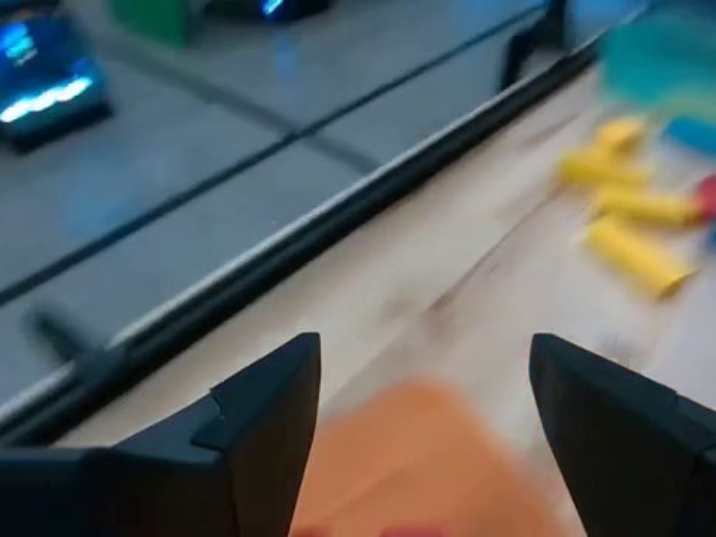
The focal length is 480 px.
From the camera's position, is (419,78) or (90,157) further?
(419,78)

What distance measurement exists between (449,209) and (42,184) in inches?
83.68

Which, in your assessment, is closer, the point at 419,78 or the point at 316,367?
the point at 316,367

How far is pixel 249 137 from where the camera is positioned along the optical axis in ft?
7.157

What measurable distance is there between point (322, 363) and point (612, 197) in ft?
0.901

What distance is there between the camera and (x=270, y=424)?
7.3 cm

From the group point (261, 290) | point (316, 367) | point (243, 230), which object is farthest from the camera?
point (243, 230)

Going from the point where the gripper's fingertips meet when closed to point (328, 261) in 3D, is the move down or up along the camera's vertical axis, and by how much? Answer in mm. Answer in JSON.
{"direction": "up", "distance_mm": 25}

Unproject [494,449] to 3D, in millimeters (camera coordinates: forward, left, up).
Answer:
(260, -75, -100)

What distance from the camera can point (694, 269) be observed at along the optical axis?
1.149ft

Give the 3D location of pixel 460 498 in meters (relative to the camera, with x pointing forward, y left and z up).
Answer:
(0.243, -0.053, -0.118)

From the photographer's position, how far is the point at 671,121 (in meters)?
0.480

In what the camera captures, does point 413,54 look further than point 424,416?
Yes

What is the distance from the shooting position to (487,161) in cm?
46.9

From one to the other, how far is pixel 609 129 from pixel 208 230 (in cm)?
151.1

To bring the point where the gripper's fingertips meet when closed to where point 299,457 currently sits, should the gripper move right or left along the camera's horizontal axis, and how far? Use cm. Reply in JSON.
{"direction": "left", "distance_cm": 2.7}

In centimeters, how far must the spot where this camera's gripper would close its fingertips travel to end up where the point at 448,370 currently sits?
19.9

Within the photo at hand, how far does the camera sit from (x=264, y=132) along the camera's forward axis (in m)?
2.207

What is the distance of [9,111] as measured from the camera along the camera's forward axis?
211.0 cm

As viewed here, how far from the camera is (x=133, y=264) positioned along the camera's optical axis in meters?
1.652

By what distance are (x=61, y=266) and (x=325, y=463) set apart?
172.5 cm

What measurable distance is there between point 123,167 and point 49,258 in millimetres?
538

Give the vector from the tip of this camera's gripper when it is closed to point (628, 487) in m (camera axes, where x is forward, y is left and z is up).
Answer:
(-0.040, -0.024, -0.012)

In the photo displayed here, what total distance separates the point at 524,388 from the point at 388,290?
117 mm

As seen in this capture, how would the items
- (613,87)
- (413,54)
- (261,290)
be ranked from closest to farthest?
(261,290)
(613,87)
(413,54)

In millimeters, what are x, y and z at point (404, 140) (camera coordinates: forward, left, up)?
(2106, -207, 557)

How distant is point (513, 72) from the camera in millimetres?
622
